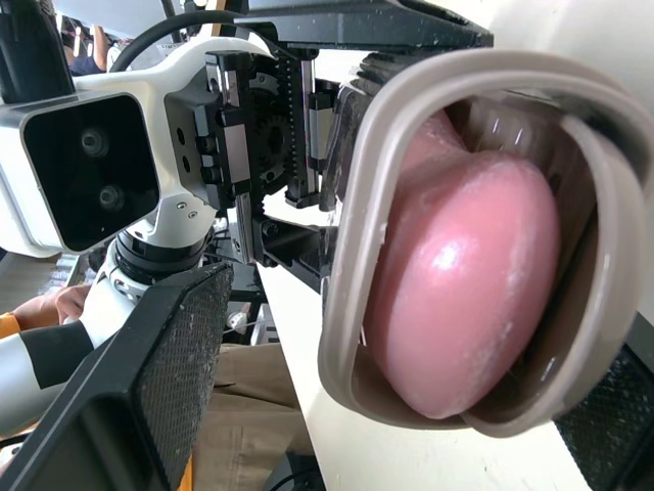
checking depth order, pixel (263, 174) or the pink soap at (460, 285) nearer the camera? The pink soap at (460, 285).
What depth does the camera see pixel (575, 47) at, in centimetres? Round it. 13 cm.
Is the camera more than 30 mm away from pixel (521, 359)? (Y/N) Y.
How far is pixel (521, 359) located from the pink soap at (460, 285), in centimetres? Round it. 2 cm.
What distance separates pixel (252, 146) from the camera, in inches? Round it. 5 in.
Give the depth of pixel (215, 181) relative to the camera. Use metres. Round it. 0.14 m.
